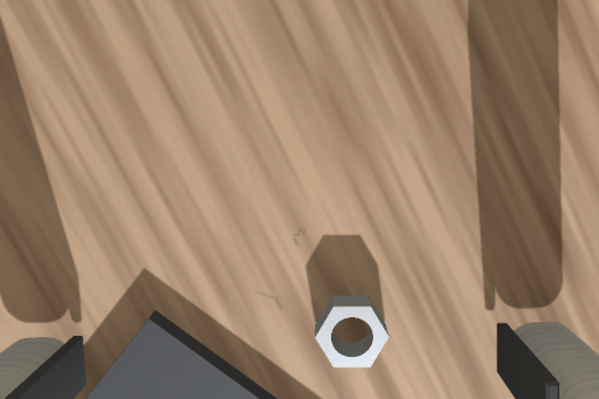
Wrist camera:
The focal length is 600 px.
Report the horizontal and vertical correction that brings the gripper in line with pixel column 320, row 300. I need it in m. right 0.01 m, up 0.01 m
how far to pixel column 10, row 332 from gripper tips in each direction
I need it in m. left 0.06 m, up 0.00 m, forward 0.01 m
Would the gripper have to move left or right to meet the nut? right
